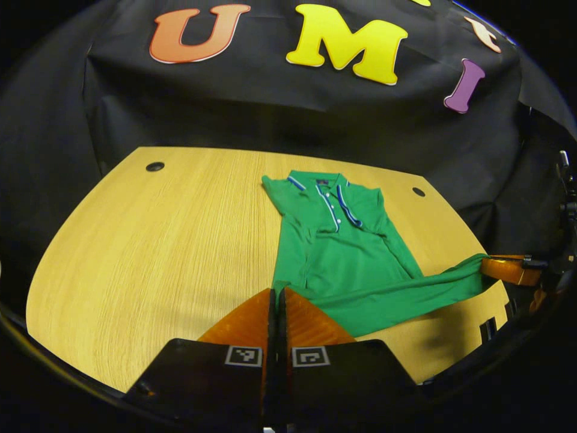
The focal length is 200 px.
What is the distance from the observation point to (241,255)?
0.269 meters

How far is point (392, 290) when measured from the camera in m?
0.240

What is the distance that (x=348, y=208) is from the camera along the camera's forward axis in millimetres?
387

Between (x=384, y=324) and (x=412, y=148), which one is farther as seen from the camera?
(x=412, y=148)

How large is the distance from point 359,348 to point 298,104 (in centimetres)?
52.8

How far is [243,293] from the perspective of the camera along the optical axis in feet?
0.732

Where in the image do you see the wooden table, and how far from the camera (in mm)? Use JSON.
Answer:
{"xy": [148, 252], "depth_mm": 228}

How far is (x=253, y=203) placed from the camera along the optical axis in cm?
36.4

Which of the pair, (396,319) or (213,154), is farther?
(213,154)

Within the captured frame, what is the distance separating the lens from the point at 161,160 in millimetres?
430

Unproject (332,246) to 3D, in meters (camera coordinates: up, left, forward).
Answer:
(-0.057, -0.074, 0.309)

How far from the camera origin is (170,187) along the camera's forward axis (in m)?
0.356

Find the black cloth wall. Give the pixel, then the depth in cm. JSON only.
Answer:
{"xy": [256, 114], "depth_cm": 42.4}

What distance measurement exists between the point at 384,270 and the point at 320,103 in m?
0.463

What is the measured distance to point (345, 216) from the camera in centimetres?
37.3

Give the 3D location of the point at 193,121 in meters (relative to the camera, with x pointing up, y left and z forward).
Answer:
(0.293, 0.254, 0.410)

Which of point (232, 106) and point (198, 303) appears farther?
point (232, 106)

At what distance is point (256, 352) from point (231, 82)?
54.8 centimetres

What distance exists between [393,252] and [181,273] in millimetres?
360

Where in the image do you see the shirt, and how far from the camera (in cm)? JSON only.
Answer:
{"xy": [343, 258], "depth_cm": 29.4}
